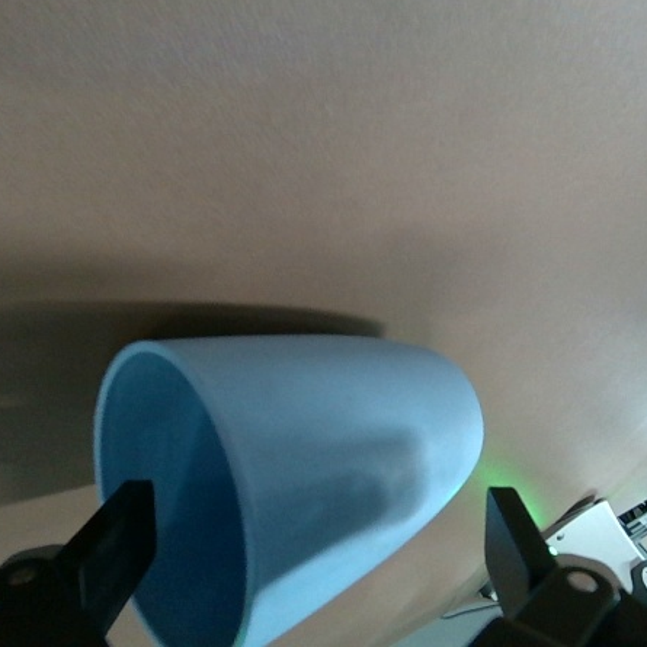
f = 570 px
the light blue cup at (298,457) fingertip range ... 5.0 centimetres
